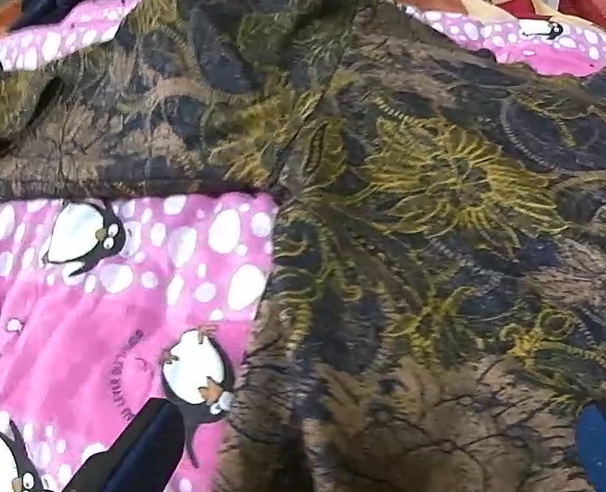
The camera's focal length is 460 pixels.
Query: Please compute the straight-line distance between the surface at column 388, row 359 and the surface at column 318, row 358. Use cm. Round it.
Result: 3 centimeters
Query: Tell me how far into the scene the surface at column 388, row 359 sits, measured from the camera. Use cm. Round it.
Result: 17 centimeters
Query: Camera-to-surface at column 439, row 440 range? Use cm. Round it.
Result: 16 centimeters
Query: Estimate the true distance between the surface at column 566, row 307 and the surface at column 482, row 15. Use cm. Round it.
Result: 47 centimeters
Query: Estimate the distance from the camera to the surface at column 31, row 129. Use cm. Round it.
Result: 28 centimeters
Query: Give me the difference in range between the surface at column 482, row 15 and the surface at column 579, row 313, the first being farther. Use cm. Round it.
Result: 32 centimeters
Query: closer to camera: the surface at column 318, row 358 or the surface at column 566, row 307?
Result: the surface at column 318, row 358
